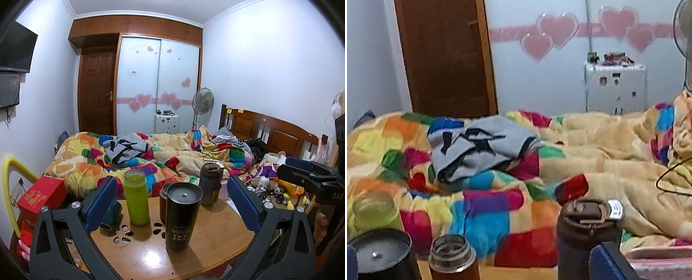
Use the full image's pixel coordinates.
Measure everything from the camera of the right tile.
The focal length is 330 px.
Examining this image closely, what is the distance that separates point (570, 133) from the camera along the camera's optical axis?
1254 mm

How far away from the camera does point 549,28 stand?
2.208m

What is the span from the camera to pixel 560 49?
225.5cm

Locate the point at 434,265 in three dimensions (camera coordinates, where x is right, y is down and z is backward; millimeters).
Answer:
(-99, 150, -363)

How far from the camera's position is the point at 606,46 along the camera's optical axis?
2196mm

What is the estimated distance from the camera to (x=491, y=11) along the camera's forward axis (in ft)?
7.234

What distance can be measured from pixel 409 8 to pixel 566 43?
154.4cm

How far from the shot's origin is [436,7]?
2.759 meters

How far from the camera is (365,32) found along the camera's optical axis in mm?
2432

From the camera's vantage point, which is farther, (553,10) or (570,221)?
(553,10)

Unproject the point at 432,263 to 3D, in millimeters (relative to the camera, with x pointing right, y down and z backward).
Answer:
(-103, 148, -365)

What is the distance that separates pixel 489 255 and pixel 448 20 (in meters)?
2.565

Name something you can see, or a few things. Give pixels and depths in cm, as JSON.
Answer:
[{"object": "dark lidded travel mug", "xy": [582, 260], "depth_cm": 36.0}]

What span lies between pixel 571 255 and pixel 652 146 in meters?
0.807

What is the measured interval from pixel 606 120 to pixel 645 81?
0.701 meters

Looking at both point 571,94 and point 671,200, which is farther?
point 571,94

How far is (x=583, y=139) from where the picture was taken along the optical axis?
1.192 meters

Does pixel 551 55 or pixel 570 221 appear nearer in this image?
pixel 570 221
